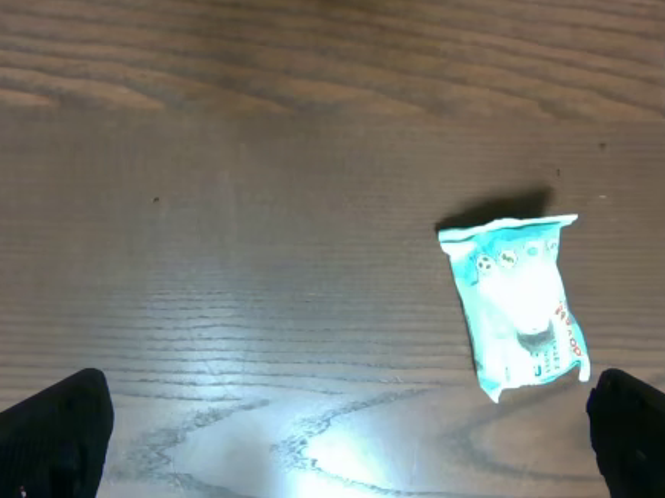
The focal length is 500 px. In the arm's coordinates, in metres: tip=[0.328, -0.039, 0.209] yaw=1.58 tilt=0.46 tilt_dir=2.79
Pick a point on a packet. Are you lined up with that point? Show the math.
Packet: at (523, 329)
Spot straight below the gripper: (282, 268)
Offset right in the picture: about 0.155 m
Offset up in the picture: about -0.038 m
Picture right, in the arm's axes = (cos(yaw), sin(yaw)) = (cos(1.58), sin(1.58)) = (-0.009, 1.000)
Picture up, in the arm's axes = (-sin(yaw), cos(yaw)) = (-1.000, -0.009)
Move = offset right * picture right + offset up * picture up = 0.155 * (-0.009, 1.000) + (-0.038) * (-1.000, -0.009) = (0.037, 0.155) m
New position = tip + move = (0.328, -0.039) + (0.037, 0.155) = (0.365, 0.116) m
Distance to move = sqrt(0.037^2 + 0.155^2) = 0.159 m
Lined up (within 0.02 m)? 0.159 >= 0.02, so no
